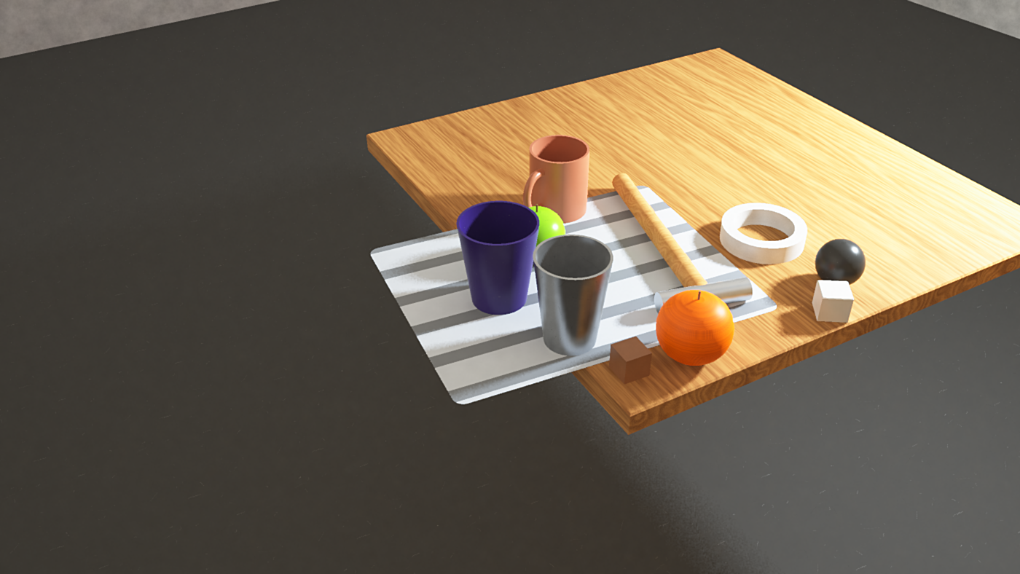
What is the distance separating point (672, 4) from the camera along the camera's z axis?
387.2 centimetres

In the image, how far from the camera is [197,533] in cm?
170.3

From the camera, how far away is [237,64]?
11.176ft

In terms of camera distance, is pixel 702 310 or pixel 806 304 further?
pixel 806 304

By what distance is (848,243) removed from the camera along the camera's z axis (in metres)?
1.09

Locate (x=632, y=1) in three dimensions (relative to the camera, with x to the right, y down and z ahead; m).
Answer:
(0.507, -1.188, 3.909)

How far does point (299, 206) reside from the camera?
102.85 inches

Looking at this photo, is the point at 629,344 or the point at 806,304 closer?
the point at 629,344

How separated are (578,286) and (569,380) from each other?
110.1 cm

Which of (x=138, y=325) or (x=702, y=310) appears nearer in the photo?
(x=702, y=310)

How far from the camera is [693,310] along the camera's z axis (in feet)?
3.15

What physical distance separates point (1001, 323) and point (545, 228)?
153.2cm

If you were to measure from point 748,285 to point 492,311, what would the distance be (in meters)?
0.29

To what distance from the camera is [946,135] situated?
2.93m

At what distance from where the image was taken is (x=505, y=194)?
4.234 feet

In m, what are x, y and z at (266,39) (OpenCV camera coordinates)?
(-0.931, -0.945, 3.595)

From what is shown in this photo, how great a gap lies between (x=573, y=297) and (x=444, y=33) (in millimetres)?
2868

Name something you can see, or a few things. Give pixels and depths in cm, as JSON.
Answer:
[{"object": "mug", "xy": [559, 178], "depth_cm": 118.9}, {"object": "cup", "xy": [571, 297], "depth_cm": 95.8}]
